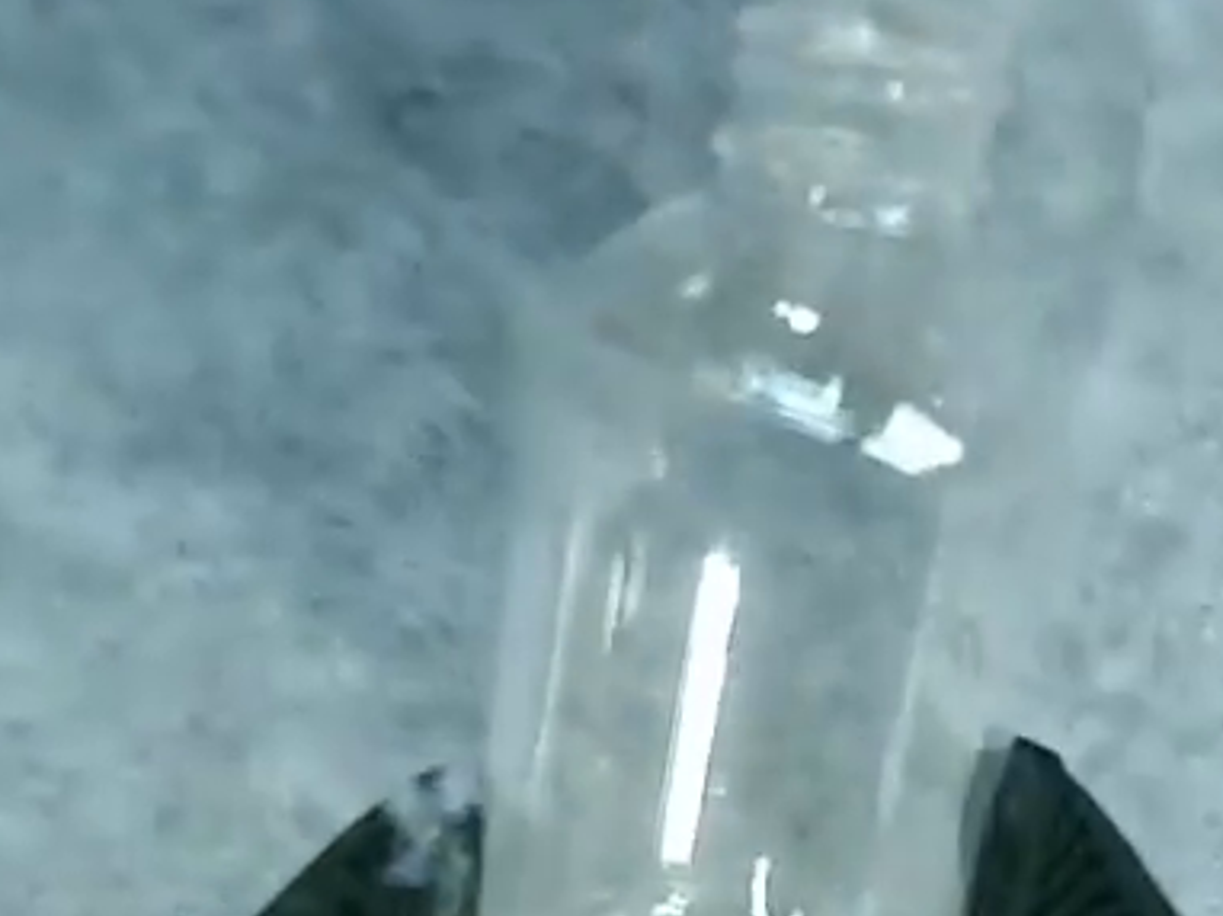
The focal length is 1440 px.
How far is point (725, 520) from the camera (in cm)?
12.0
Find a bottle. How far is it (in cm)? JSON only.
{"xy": [744, 449], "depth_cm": 11.8}
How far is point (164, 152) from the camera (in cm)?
11.6
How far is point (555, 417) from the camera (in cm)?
12.3
